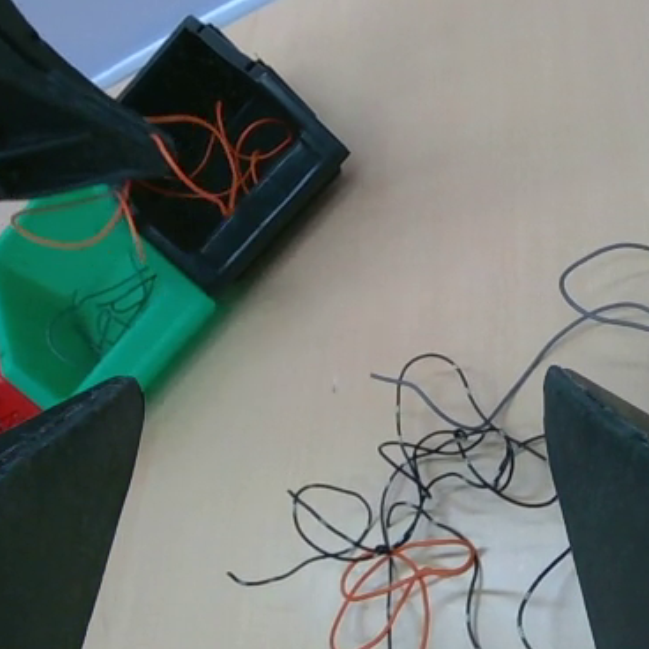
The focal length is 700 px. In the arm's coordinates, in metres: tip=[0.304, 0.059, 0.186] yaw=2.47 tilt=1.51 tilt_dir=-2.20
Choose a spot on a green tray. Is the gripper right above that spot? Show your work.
Green tray: at (76, 320)
Going straight down, the gripper lands at: (598, 559)
Gap right in the image ≈ -0.350 m
Gap up in the image ≈ 0.224 m
Image right, in the arm's axes = (cos(yaw), sin(yaw)) = (cos(2.47), sin(2.47)) = (-0.783, 0.622)
Image up, in the arm's axes = (-sin(yaw), cos(yaw)) = (-0.622, -0.783)
Move = gap right × image right + gap up × image up = -0.350 × (-0.783, 0.622) + 0.224 × (-0.622, -0.783) = (0.135, -0.393) m
Target = tip + move = (0.304, 0.059) + (0.135, -0.393) = (0.439, -0.334) m
Length of the move = √(0.135² + (-0.393)²) = 0.416 m
Lined up (within 0.02 m)? 0.416 ≥ 0.02, so no
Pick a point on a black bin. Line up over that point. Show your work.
Black bin: at (198, 71)
Going straight down, the gripper lands at: (598, 559)
Gap right in the image ≈ -0.198 m
Gap up in the image ≈ 0.357 m
Image right, in the arm's axes = (cos(yaw), sin(yaw)) = (cos(2.47), sin(2.47)) = (-0.783, 0.622)
Image up, in the arm's axes = (-sin(yaw), cos(yaw)) = (-0.622, -0.783)
Move = gap right × image right + gap up × image up = -0.198 × (-0.783, 0.622) + 0.357 × (-0.622, -0.783) = (-0.067, -0.403) m
Target = tip + move = (0.304, 0.059) + (-0.067, -0.403) = (0.237, -0.344) m
Length of the move = √((-0.067)² + (-0.403)²) = 0.409 m
Lined up before moving (within 0.02 m)? 0.409 ≥ 0.02, so no
